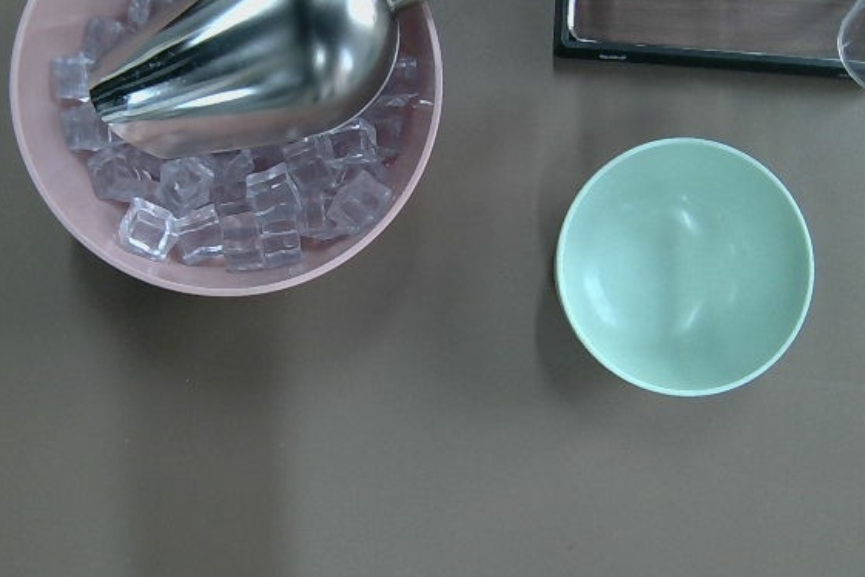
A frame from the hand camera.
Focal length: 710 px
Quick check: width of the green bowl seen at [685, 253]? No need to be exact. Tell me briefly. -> 13 cm
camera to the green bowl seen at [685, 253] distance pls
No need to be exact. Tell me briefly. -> 41 cm from the camera.
